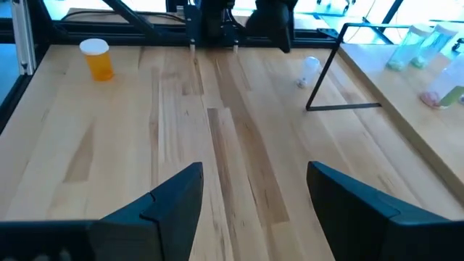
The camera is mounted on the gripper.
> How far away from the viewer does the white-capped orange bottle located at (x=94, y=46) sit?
about 412 mm
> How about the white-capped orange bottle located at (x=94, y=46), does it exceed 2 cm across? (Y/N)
Y
